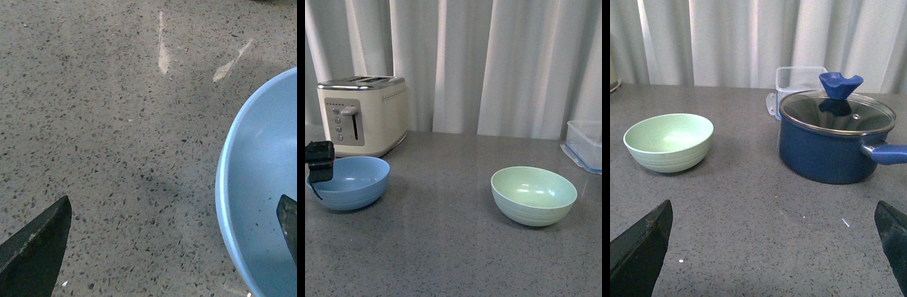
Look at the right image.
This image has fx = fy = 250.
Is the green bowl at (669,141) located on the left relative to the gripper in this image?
Yes.
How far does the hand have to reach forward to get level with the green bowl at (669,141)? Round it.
0.31 m.
